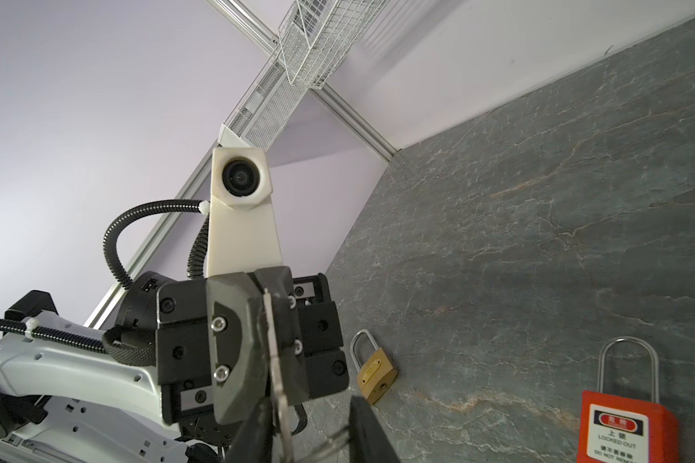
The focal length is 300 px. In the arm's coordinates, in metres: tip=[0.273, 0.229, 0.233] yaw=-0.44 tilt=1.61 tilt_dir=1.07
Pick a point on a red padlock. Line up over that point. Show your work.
Red padlock: at (630, 429)
Spot straight below the gripper: (306, 413)
Offset right in the picture ≈ 0.052 m
Offset up in the picture ≈ 0.056 m (measured parallel to the ground, though from here the point appears below the landing spot)
Picture right, in the arm's axes = (cos(yaw), sin(yaw)) = (cos(-0.44), sin(-0.44)) = (0.905, -0.426)
Picture up, in the arm's axes = (-sin(yaw), cos(yaw)) = (0.426, 0.905)
Move = offset right × picture right + offset up × picture up = 0.052 × (0.905, -0.426) + 0.056 × (0.426, 0.905) = (0.071, 0.029) m
Target = tip + move = (0.273, 0.229) + (0.071, 0.029) = (0.344, 0.258) m
Distance to move = √(0.071² + 0.029²) = 0.077 m
Already lined up (within 0.02 m)? 0.077 ≥ 0.02, so no
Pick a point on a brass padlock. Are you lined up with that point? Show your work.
Brass padlock: at (378, 373)
Spot straight below the gripper: (306, 413)
Offset right in the picture ≈ -0.111 m (measured parallel to the ground, though from here the point appears right of the landing spot)
Offset up in the picture ≈ 0.226 m
Picture right, in the arm's axes = (cos(yaw), sin(yaw)) = (cos(-0.44), sin(-0.44)) = (0.905, -0.426)
Picture up, in the arm's axes = (-sin(yaw), cos(yaw)) = (0.426, 0.905)
Move = offset right × picture right + offset up × picture up = -0.111 × (0.905, -0.426) + 0.226 × (0.426, 0.905) = (-0.004, 0.252) m
Target = tip + move = (0.273, 0.229) + (-0.004, 0.252) = (0.269, 0.481) m
Distance to move = √((-0.004)² + 0.252²) = 0.252 m
Lined up (within 0.02 m)? 0.252 ≥ 0.02, so no
